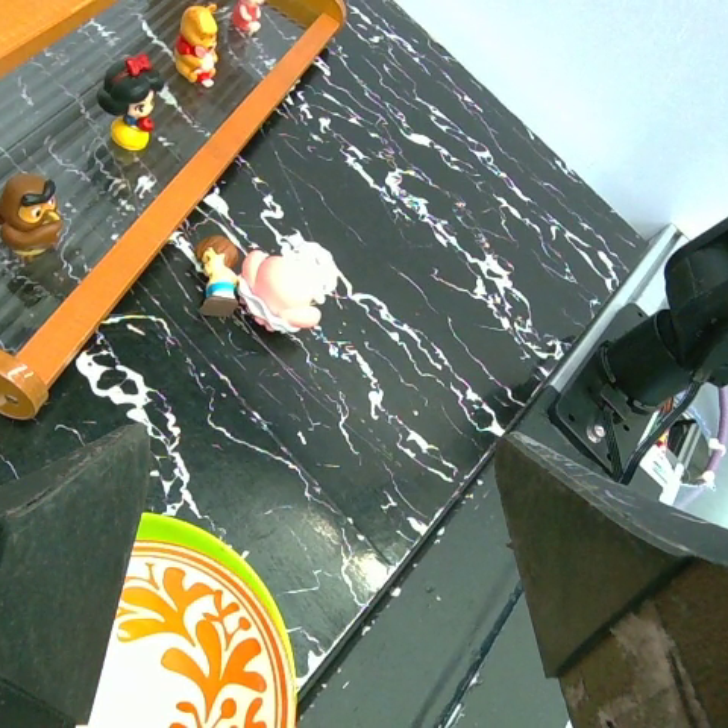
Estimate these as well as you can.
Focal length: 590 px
Along the gripper's pointing direction, how far is the fingertip plane from the pink toy at [281, 287], in cm? Leave out the unit.
18.5

What's the straight-line gap from fingertip to the brown toy at [25, 213], in cm? Leave out the unit.
21.4

How far do the fingertips need to slide left or right to match up with the pink toy at [281, 287], in cm? Leave out the unit. Count right as positive.
-3.0

